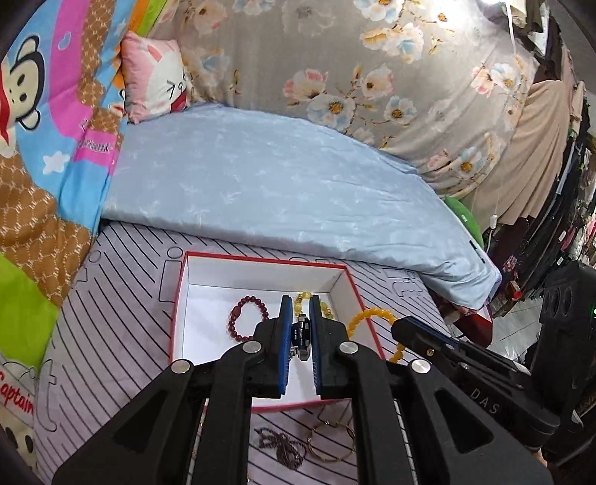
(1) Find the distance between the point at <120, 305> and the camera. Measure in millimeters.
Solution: 231
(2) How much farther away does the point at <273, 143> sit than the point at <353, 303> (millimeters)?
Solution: 416
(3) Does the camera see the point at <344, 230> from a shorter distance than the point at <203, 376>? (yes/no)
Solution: no
